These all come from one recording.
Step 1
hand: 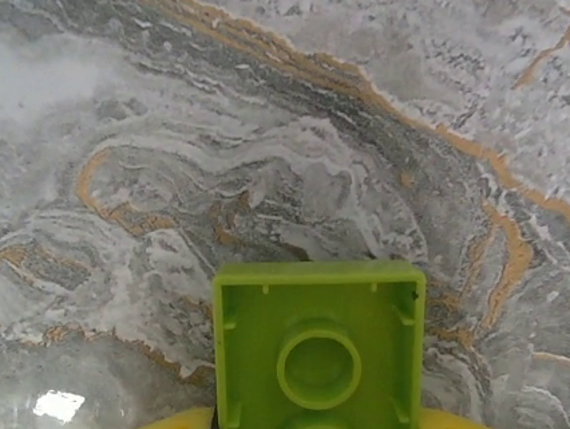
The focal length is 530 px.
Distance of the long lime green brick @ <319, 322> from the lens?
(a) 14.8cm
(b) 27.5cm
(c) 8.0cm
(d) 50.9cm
c

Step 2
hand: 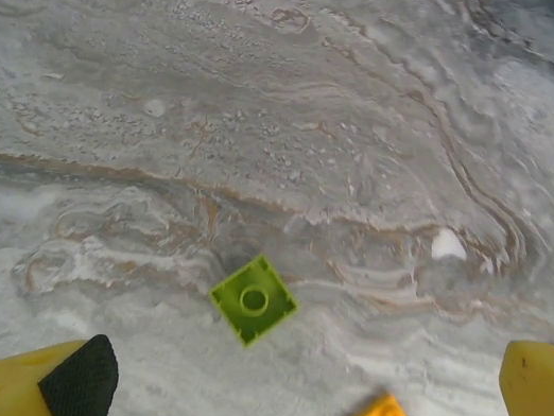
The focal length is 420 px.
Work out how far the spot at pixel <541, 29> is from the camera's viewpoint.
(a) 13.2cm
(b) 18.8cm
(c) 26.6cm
c

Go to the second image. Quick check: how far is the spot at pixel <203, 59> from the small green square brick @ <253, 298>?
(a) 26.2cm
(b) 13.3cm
b

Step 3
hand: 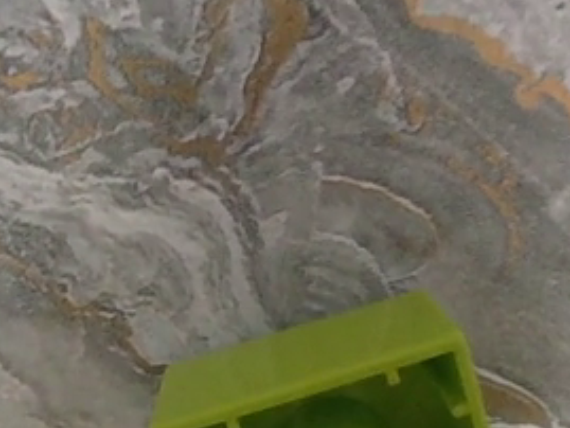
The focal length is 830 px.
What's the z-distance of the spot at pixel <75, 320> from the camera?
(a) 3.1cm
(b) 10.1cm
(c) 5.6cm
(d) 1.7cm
b

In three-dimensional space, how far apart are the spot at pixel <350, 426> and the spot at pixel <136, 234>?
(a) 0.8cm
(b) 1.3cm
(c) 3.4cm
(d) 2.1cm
c

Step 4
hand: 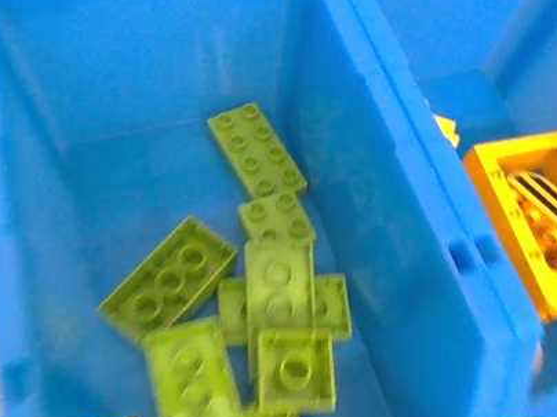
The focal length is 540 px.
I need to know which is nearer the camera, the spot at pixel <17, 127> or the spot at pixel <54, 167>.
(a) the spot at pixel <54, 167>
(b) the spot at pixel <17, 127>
b

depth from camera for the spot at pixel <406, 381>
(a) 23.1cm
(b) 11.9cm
a

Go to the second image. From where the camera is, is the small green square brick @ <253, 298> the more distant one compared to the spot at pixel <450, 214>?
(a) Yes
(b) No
b

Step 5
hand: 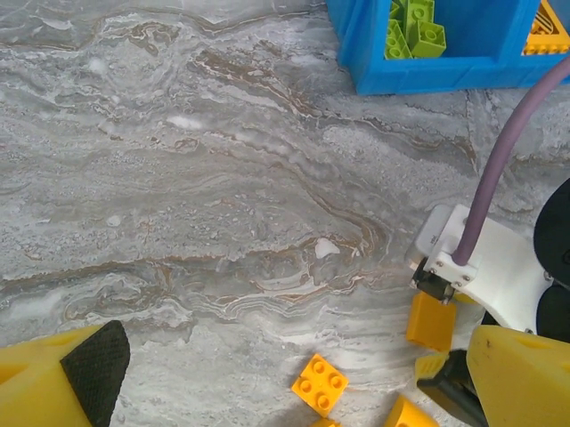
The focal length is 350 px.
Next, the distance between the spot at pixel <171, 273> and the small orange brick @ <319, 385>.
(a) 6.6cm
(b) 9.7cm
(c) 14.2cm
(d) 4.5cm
c

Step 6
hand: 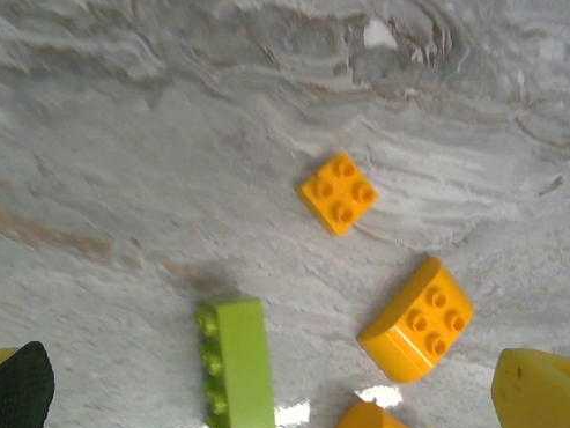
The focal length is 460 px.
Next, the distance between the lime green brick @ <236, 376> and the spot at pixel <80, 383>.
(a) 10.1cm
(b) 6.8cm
b

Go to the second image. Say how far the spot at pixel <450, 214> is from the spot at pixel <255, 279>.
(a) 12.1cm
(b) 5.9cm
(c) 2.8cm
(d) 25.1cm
a

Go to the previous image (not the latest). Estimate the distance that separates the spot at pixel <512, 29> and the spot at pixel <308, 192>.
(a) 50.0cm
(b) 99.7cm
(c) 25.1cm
c

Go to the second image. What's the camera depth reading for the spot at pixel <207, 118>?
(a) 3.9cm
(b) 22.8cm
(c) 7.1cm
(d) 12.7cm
b

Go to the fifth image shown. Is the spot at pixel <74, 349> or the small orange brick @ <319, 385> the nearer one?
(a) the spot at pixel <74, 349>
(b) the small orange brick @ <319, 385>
a

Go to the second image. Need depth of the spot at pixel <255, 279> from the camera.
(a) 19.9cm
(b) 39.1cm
a

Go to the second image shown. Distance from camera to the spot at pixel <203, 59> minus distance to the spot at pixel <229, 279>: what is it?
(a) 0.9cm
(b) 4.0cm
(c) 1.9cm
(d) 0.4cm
b

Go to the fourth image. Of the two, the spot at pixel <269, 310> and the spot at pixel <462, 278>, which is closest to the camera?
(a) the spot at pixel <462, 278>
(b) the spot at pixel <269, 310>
a

